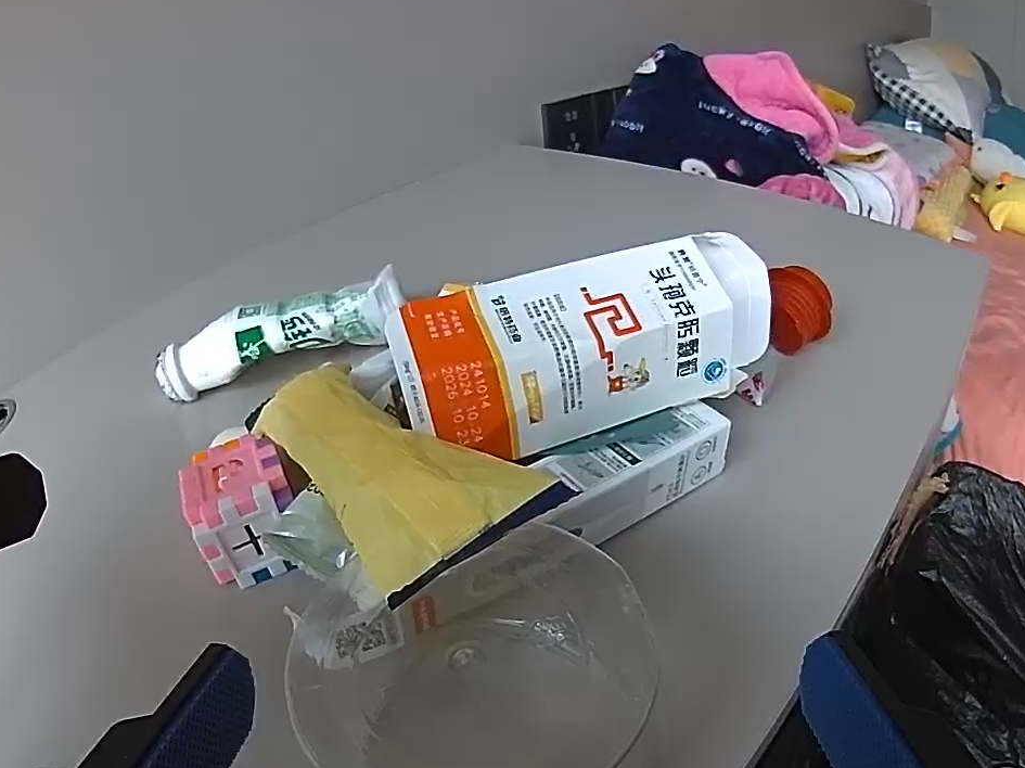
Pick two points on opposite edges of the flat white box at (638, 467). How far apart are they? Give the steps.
True span ≈ 3.4 cm
Opposite edges: (624, 426), (655, 512)
Span in pixels = sqrt((655 - 624)^2 + (512 - 426)^2) = 91 px
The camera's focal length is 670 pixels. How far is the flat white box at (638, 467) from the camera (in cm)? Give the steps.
Depth = focal length * true span / span in pixels = 670 * 3.4 / 91 = 25.0 cm
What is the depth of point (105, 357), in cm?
39.6
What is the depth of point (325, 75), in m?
0.480
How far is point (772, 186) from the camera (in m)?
0.595
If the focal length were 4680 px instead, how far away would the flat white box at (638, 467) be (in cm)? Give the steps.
Depth = focal length * true span / span in pixels = 4680 * 3.4 / 91 = 174.9 cm
